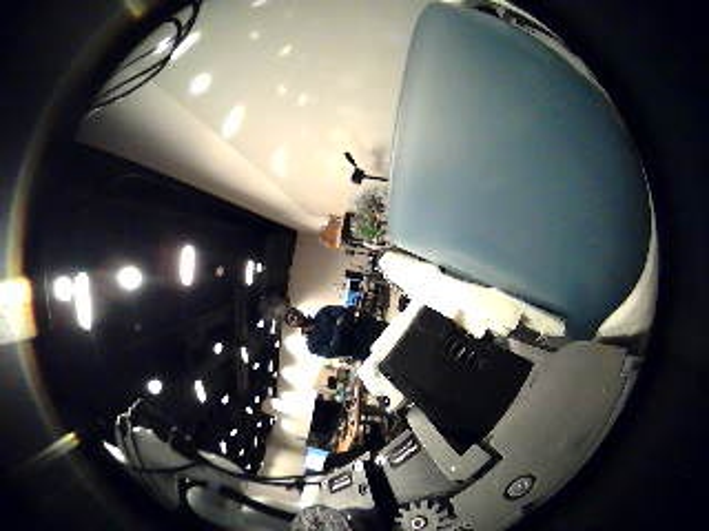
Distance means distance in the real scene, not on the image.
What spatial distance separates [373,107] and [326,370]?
7.090 meters

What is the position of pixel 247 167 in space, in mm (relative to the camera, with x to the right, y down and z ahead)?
(-1015, -902, 1320)

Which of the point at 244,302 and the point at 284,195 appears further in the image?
the point at 244,302

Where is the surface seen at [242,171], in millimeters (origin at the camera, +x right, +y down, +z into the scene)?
(-1141, -928, 1422)

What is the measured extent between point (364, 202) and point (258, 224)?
4212 millimetres

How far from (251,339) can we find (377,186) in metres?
5.660

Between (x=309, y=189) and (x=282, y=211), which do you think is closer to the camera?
(x=309, y=189)

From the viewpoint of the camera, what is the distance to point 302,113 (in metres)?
0.632

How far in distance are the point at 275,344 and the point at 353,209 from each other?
623.0 centimetres

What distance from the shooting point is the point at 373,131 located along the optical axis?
2.319 ft

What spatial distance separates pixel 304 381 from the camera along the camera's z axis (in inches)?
226.81

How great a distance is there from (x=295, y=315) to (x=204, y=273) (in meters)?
3.031

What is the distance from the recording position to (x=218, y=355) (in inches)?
121.72

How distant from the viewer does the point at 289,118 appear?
26.39 inches

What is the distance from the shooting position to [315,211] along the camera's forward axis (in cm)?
280.7

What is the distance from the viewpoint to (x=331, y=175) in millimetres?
1334

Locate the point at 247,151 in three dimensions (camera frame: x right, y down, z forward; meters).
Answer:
(-0.827, -0.856, 1.033)

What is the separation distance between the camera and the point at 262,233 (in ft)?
15.461

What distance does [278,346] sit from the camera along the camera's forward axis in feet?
19.747

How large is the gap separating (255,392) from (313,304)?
4051 millimetres

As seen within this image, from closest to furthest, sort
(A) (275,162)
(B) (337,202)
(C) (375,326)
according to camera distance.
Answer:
(A) (275,162), (C) (375,326), (B) (337,202)

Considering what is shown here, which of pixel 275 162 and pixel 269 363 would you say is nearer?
pixel 275 162

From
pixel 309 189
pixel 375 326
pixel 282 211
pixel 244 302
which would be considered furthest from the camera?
pixel 244 302
